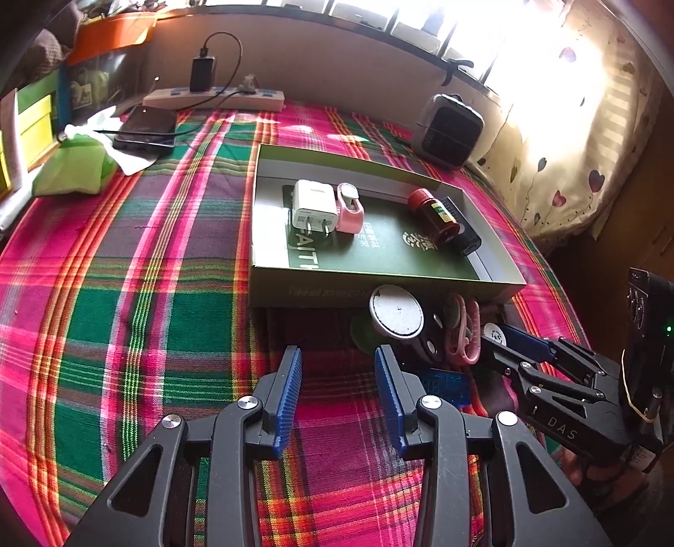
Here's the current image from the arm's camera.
[request] For this image, determine the depth of pixel [421, 289].
A) 8 centimeters
B) 32 centimeters
C) 16 centimeters
[reply] C)
[request] So how much further back is pixel [312, 110] than pixel [453, 303], then?
A) 48 centimeters
B) 25 centimeters
[reply] B)
[request] Determine whether pixel [411, 264] or pixel [515, 152] is closer to the camera.
A) pixel [515, 152]
B) pixel [411, 264]
[reply] B)
